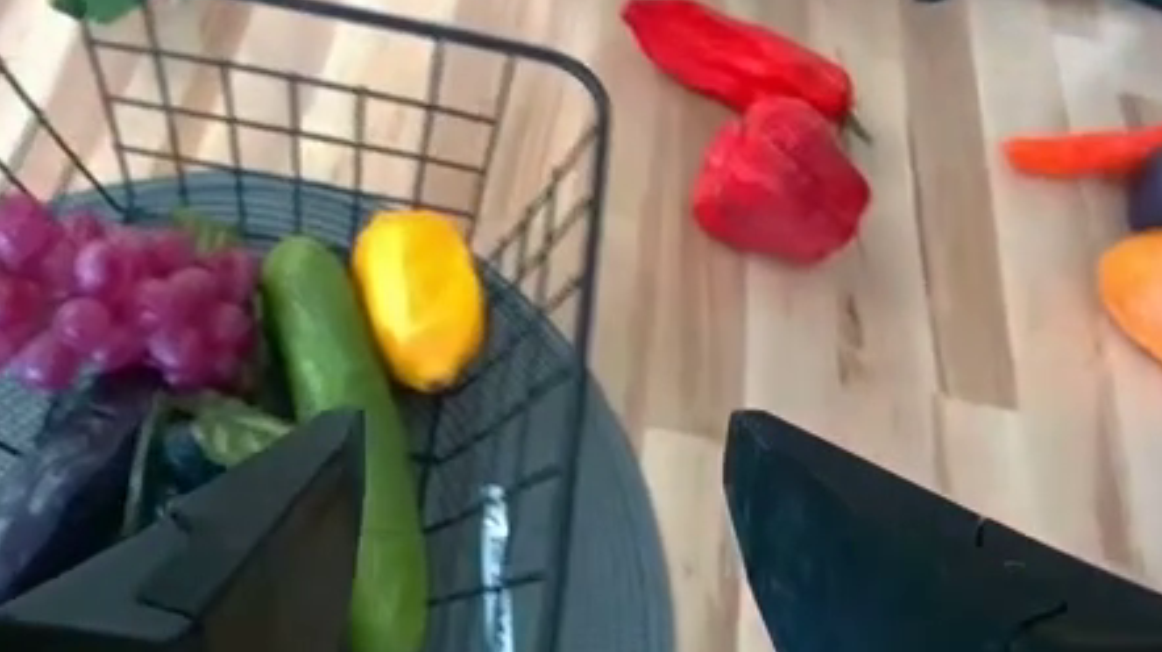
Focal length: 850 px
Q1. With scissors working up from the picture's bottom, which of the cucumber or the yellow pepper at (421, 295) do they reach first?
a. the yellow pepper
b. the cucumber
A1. b. the cucumber

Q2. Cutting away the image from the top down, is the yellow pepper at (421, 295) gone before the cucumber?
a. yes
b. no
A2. a. yes

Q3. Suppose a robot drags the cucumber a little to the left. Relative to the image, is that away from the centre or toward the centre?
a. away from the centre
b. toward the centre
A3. a. away from the centre

